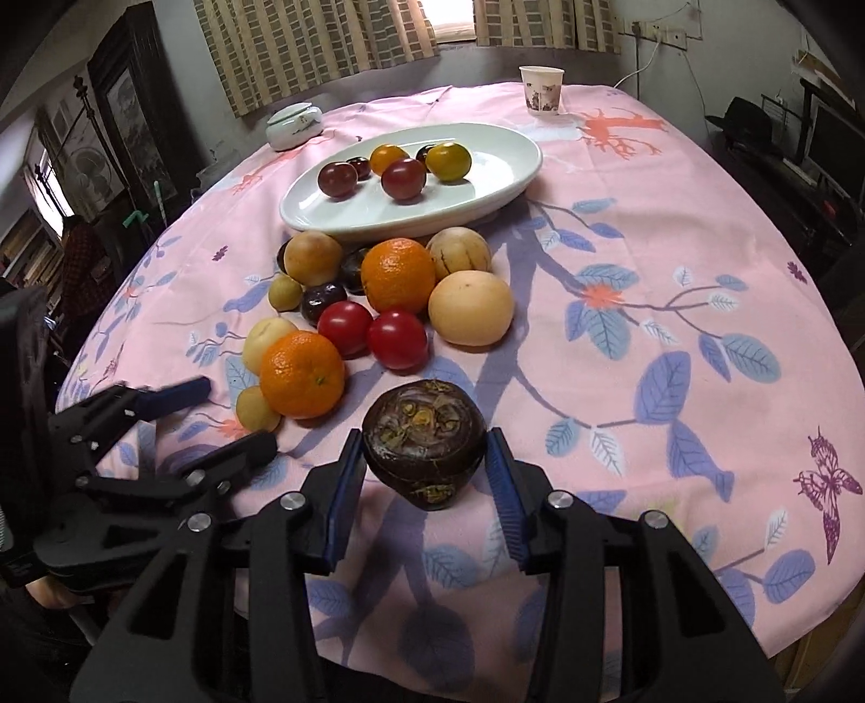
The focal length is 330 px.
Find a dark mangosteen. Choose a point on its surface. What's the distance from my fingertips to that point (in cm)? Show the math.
Where the fingertips would meet: pixel (430, 445), depth ≈ 12.9 cm
Dark mangosteen: pixel (425, 444), depth ≈ 10.7 cm
Forward = object depth - fingertip depth = 10.7 - 12.9 = -2.2 cm
Right of the fingertips ≈ -0.2 cm
Down from the fingertips ≈ -0.7 cm
Total distance = √(forward² + right² + down²) = √((-2.2)² + (-0.2)² + (-0.7)²) = 2.3 cm
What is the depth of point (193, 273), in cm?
32.3
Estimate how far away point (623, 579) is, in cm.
6.0
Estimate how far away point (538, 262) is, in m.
0.210
